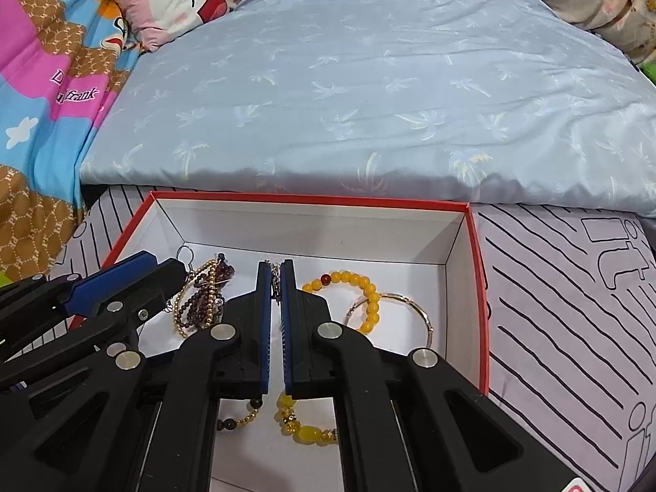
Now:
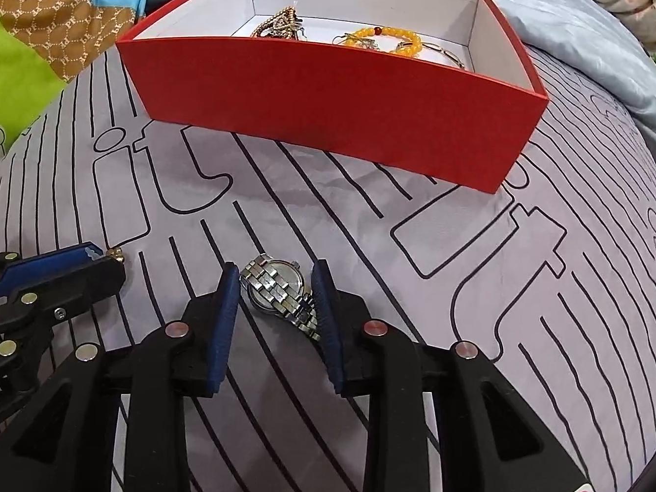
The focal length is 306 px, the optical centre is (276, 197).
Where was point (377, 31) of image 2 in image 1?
[325, 281]
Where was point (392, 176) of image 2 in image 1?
out of view
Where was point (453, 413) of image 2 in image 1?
on the gripper
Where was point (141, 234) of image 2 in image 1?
out of view
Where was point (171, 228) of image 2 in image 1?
out of view
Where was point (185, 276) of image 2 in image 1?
out of view
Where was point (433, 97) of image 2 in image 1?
out of view
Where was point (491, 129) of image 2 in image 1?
out of view
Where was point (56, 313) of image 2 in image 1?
on the gripper
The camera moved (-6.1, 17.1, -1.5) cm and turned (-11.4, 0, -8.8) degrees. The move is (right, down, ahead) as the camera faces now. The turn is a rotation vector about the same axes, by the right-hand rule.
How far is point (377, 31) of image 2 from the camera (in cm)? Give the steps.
Same point in image 1: (325, 281)
Lens distortion: too large to triangulate
Depth: about 23.6 cm
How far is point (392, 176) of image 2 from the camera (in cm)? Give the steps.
Same point in image 1: out of view, so can't triangulate
Depth: about 15.0 cm
